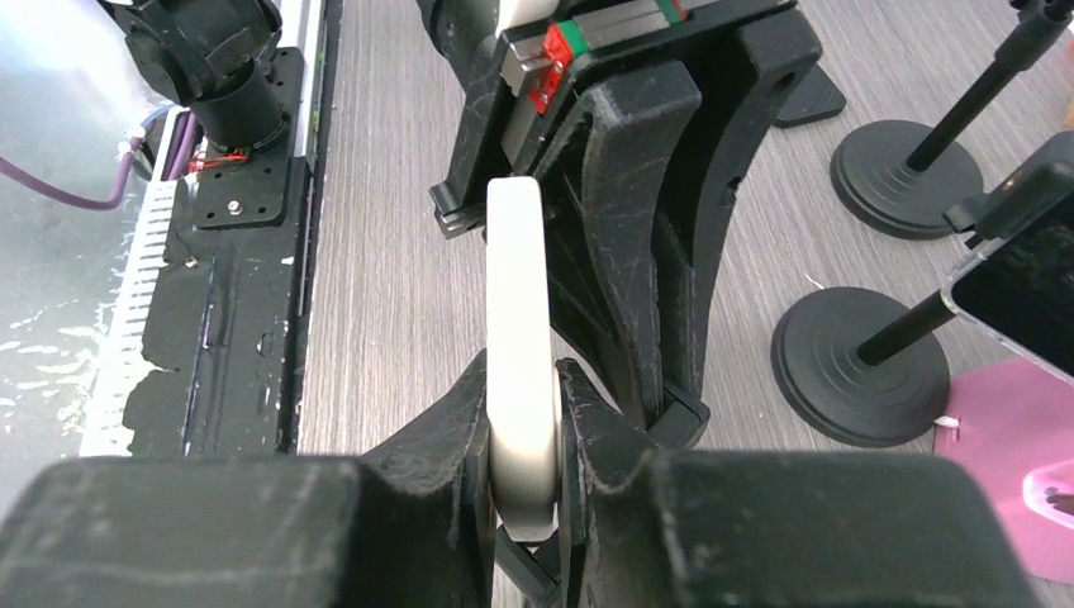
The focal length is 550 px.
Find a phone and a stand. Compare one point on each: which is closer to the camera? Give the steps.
Phone: at (1008, 290), depth ≈ 20.9 cm
Stand: at (859, 361), depth ≈ 35.6 cm
Depths: 20.9 < 35.6
Closer: phone
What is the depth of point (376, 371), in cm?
37.8
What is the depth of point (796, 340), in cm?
36.8
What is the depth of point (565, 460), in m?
0.097
